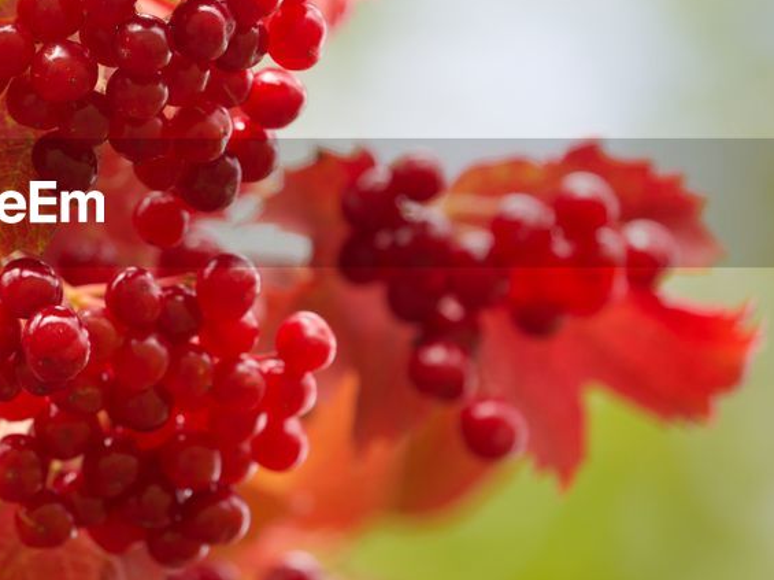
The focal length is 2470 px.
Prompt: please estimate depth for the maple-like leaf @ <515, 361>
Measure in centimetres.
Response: 38.8

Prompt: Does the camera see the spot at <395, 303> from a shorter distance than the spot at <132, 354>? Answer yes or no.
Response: No

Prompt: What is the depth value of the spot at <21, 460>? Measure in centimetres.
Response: 30.5

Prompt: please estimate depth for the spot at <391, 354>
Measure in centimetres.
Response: 37.4

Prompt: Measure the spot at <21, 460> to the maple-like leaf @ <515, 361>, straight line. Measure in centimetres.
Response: 11.1

